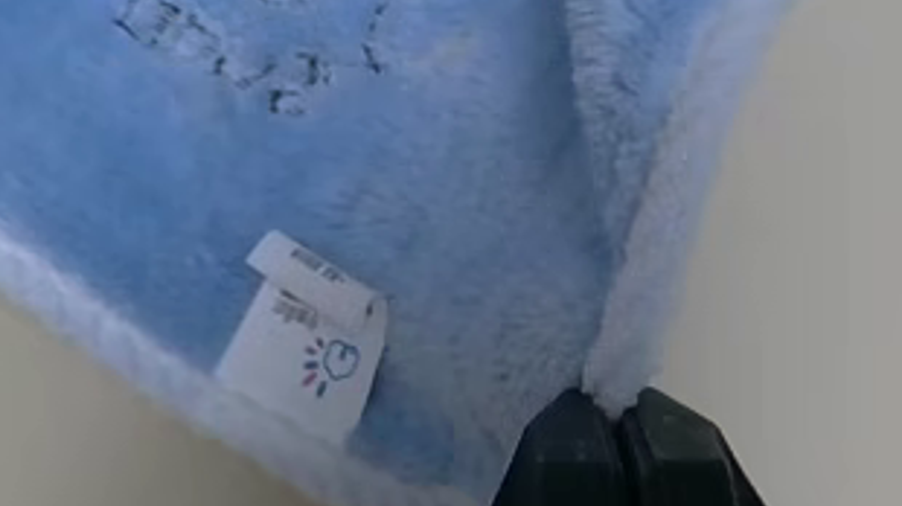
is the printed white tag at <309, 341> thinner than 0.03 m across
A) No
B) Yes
B
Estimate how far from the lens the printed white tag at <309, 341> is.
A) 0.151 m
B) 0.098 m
A
